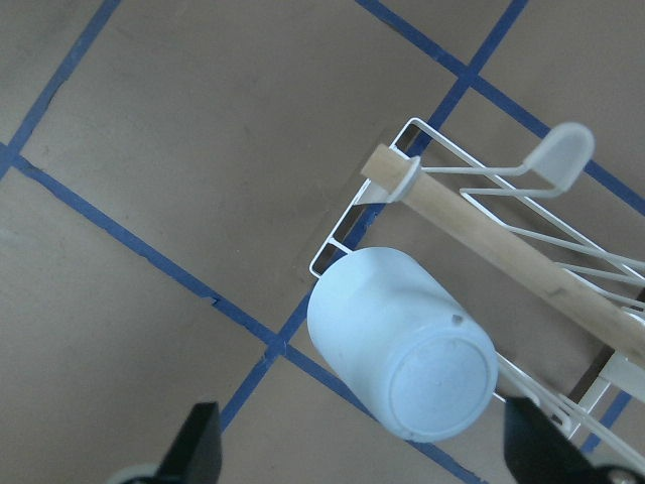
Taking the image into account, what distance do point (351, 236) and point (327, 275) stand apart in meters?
0.10

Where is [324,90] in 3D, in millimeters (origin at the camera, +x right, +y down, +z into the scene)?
(0, -109, 336)

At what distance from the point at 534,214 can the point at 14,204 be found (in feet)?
1.24

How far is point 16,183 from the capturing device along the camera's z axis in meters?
0.34

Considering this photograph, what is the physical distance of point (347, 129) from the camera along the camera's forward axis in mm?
338

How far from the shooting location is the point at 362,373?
7.74 inches

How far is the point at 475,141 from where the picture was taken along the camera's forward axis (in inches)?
13.35

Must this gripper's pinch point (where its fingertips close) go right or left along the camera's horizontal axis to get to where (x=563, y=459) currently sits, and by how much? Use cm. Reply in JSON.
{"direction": "right", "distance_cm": 4.5}

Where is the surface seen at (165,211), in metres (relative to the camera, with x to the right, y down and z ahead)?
(-0.115, -0.022, 0.339)

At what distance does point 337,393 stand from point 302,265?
99 millimetres

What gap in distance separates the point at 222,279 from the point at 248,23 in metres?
0.18

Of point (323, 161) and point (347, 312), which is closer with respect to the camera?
point (347, 312)

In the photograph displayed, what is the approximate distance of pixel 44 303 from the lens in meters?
0.34

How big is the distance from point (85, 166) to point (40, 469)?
0.23m

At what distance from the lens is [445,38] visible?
336 millimetres

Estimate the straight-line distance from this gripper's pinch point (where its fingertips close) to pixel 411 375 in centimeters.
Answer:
3.4

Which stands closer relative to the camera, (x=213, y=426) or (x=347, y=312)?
(x=213, y=426)

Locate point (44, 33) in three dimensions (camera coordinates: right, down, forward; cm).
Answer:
(-19.9, -14.8, 33.1)

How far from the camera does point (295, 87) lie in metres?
0.34

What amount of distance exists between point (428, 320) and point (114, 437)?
0.28 m

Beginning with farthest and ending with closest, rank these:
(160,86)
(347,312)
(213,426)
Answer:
(160,86), (347,312), (213,426)

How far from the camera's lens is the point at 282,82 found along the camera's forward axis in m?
0.34

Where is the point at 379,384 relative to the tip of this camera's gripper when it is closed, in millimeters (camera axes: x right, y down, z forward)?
(10, -1, 26)

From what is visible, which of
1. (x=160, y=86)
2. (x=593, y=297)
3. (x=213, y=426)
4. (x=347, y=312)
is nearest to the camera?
(x=213, y=426)

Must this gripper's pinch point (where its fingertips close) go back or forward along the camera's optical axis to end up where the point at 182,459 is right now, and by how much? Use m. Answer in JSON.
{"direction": "back", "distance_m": 0.046}

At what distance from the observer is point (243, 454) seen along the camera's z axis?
0.35 metres

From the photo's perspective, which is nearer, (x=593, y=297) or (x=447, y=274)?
(x=593, y=297)
